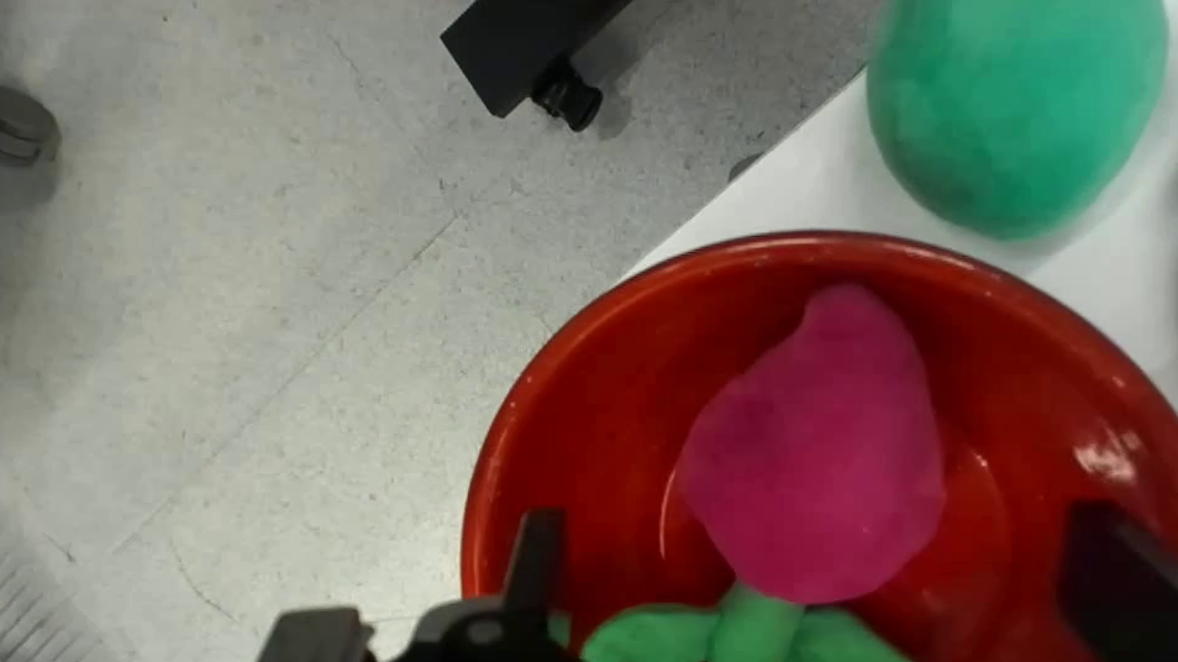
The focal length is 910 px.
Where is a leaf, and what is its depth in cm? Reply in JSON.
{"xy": [651, 640], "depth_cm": 24.1}
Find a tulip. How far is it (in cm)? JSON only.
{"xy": [815, 456], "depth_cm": 20.4}
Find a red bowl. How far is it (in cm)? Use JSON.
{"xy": [563, 420], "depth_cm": 22.5}
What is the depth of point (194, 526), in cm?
92.7
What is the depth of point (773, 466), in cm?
20.9
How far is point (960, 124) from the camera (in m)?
0.186
